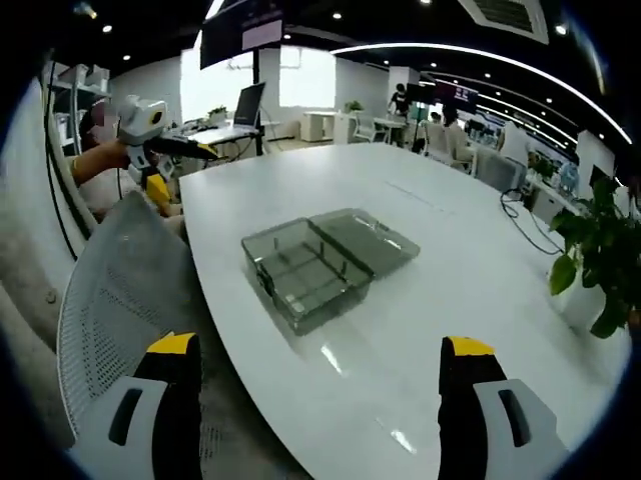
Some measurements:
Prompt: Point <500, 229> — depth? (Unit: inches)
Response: Around 17.6 inches.

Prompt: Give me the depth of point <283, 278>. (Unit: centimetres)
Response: Its depth is about 29.9 centimetres.

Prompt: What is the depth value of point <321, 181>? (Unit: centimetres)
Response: It's about 59.9 centimetres away.

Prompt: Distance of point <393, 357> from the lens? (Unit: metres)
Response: 0.206 metres.

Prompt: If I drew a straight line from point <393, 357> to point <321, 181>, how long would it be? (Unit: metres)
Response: Close to 0.509 metres.

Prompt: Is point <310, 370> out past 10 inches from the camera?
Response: no

